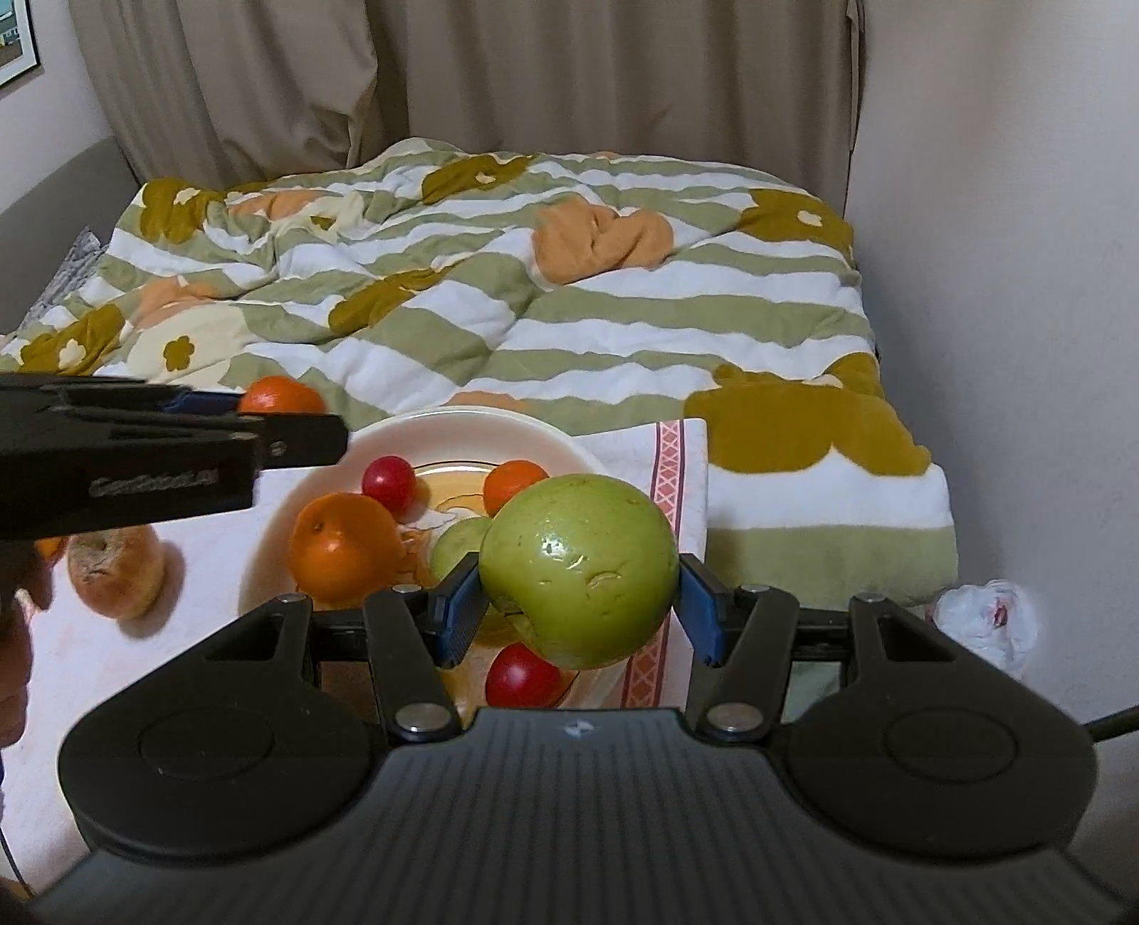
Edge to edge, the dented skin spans 4.4 cm.
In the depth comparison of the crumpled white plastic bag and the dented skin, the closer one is the dented skin.
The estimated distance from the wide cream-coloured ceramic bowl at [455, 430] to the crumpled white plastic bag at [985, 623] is 58.7 cm.
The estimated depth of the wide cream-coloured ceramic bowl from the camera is 29.2 cm.
